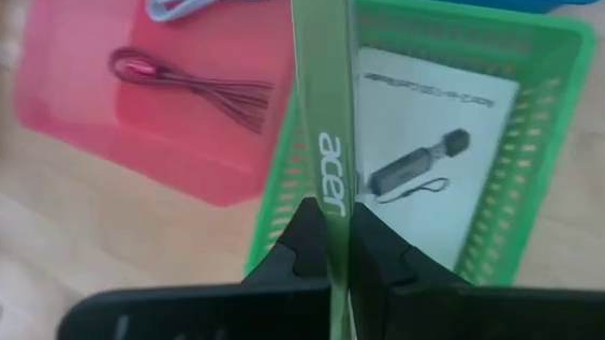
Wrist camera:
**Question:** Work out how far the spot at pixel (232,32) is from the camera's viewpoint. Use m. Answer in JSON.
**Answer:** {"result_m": 0.242}

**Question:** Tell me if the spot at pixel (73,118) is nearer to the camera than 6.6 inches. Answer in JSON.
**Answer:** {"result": false}

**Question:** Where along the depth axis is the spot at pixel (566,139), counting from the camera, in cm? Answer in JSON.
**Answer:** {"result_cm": 16.9}

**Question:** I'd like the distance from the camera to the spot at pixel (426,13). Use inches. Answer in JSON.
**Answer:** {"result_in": 5.7}

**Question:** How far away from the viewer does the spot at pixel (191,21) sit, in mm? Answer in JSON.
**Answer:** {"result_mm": 255}

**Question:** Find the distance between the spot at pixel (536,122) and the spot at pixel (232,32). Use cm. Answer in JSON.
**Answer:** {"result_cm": 19.5}

